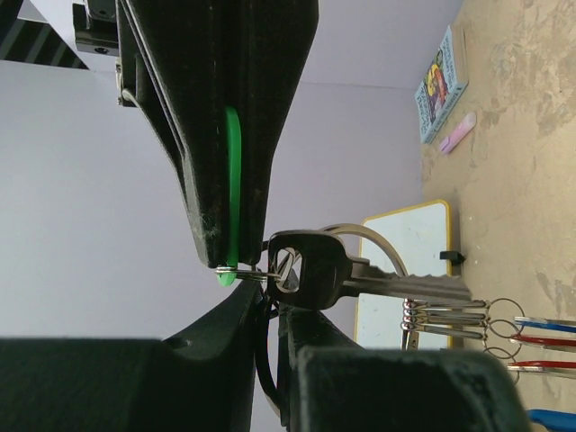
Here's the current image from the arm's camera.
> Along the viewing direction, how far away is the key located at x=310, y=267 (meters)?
0.10 meters
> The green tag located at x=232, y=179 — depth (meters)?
0.08 meters
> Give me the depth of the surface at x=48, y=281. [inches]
29 inches
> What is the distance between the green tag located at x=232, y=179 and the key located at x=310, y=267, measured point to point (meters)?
0.03 meters
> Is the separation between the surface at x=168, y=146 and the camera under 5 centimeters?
No
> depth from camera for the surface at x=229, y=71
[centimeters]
9 centimeters
